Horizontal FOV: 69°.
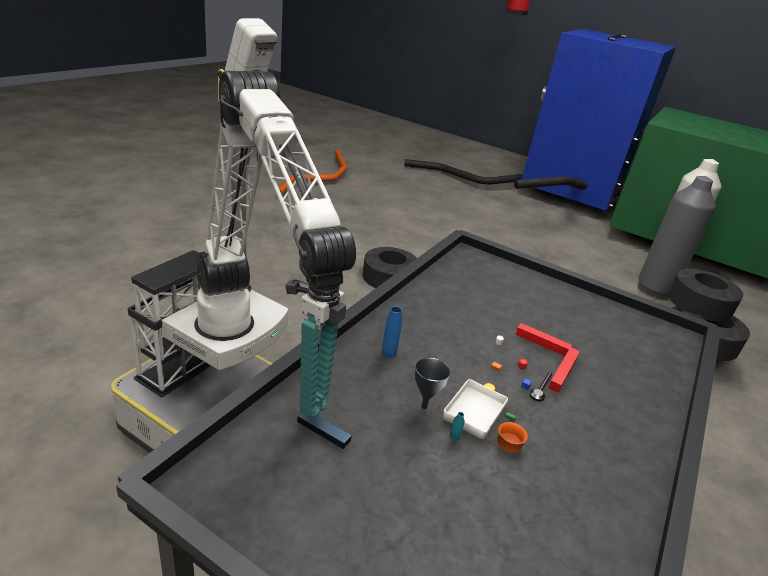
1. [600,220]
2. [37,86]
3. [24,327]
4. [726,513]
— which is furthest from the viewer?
[37,86]

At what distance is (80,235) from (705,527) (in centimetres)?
378.8

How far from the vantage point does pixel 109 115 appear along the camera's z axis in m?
5.674

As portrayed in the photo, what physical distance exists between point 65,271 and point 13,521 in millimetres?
1695

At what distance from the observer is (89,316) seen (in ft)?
9.630

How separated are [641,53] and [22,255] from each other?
4.534 metres

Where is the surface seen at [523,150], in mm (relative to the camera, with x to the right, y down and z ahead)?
(1583, -1560, 6329)

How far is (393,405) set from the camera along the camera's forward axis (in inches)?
57.29

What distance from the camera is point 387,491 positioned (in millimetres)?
1226

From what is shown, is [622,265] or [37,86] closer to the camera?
[622,265]

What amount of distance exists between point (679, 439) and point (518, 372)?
44.9 centimetres

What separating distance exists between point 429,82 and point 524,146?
4.508 feet

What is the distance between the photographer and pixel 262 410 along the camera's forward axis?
138.1 centimetres

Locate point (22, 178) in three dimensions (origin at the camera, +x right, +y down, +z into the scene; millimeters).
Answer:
(-2727, -826, 4206)

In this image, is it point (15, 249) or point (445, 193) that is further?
point (445, 193)

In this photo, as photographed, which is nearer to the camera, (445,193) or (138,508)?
(138,508)

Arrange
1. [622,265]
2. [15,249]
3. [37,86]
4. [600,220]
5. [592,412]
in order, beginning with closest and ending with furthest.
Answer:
[592,412] < [15,249] < [622,265] < [600,220] < [37,86]

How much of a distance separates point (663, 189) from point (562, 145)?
0.962m

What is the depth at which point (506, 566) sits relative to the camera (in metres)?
1.112

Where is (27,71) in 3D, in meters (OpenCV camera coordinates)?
(-4.156, -2.524, 6.501)

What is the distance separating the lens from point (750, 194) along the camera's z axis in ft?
13.062

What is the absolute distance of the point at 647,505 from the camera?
1286 millimetres

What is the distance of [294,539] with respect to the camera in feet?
3.615
